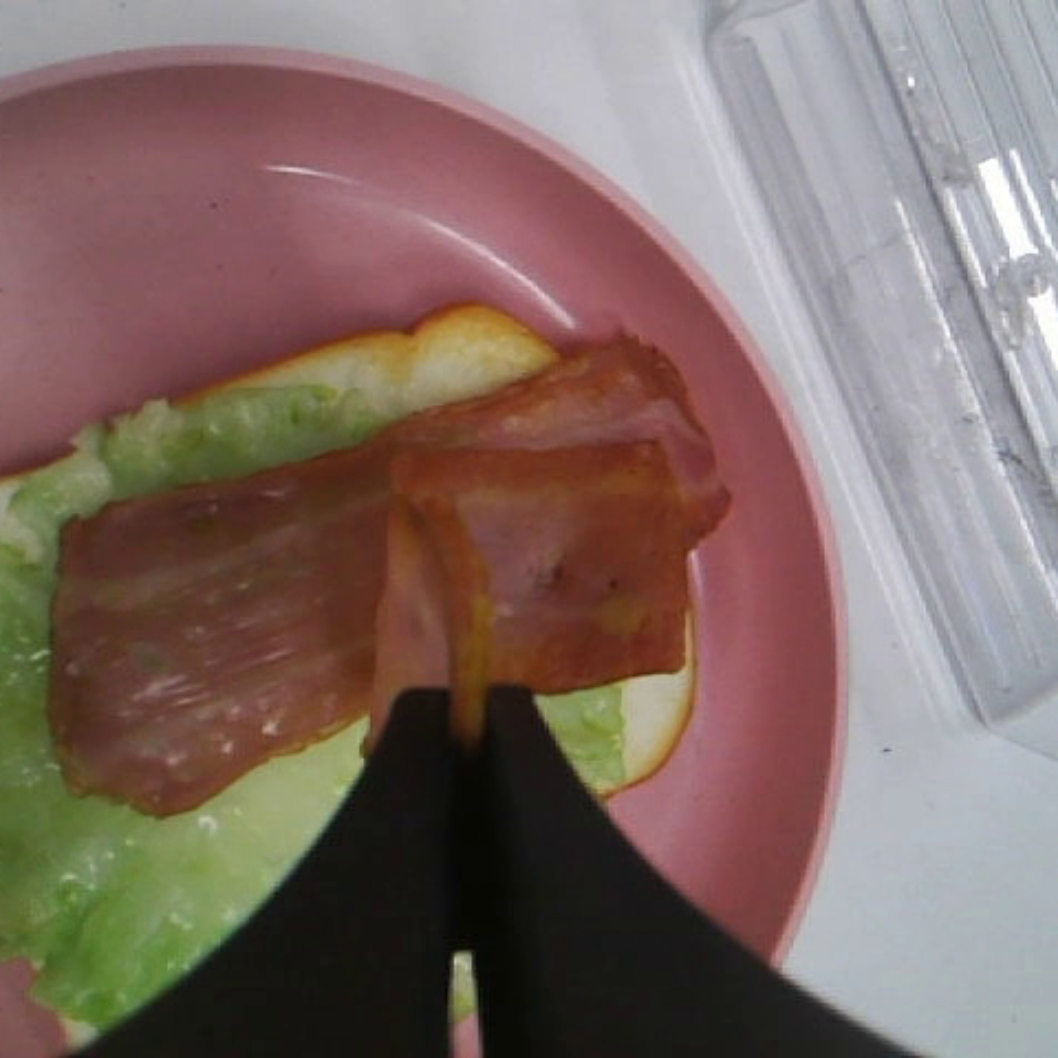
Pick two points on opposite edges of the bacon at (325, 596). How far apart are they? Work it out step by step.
Physical size ≈ 12.8 cm
Opposite edges: (51, 676), (720, 483)
Size in pixels = √((720 - 51)² + (676 - 483)²) = 696 px
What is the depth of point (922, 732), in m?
0.254
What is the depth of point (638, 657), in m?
0.190
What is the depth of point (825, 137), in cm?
25.0
